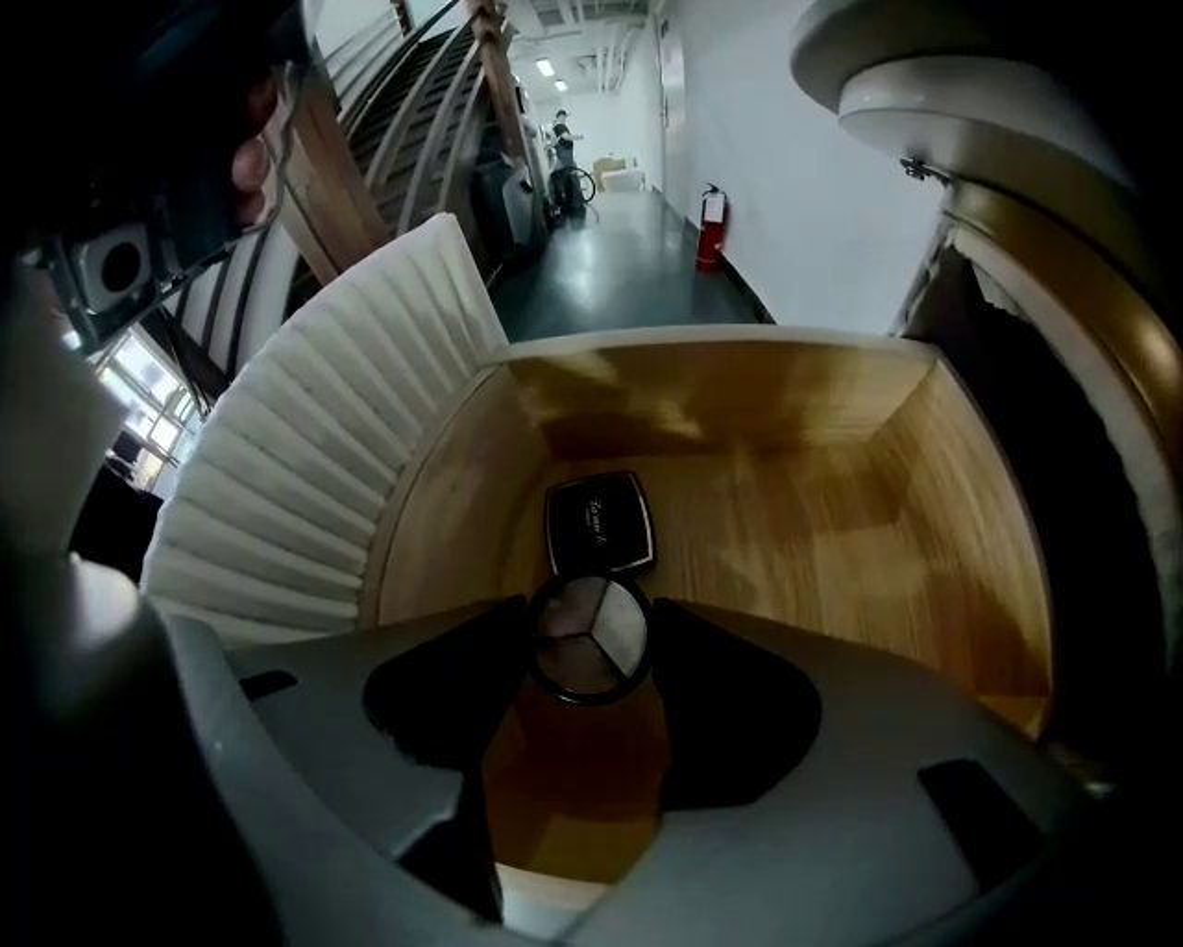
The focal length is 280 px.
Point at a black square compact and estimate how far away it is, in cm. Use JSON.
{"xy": [599, 524], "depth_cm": 17.2}
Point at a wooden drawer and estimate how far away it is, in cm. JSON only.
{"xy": [742, 405], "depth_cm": 15.3}
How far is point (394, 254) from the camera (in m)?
0.079
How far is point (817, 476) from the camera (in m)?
0.174
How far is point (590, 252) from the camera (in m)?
1.672
